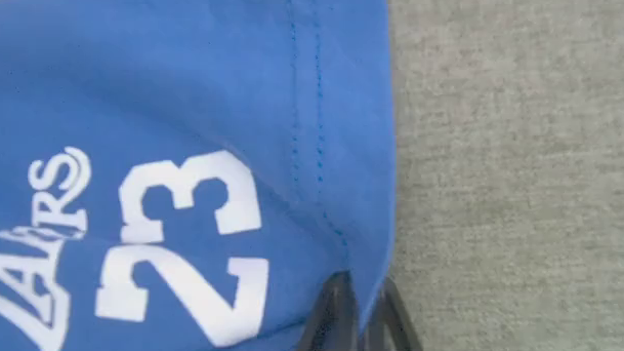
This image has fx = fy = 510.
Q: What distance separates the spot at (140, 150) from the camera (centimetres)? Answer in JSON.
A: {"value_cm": 10.7}
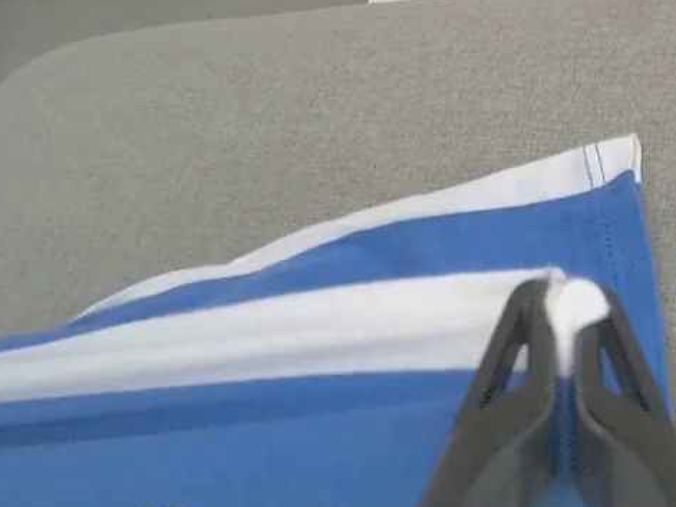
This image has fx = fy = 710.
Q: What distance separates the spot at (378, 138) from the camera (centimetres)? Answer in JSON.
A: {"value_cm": 31.6}
